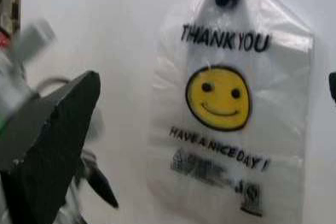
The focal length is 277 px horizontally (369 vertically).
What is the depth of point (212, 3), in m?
0.51
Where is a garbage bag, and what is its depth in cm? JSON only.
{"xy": [234, 114], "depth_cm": 48.1}
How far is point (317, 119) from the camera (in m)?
0.42
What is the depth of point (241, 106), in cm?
47.4
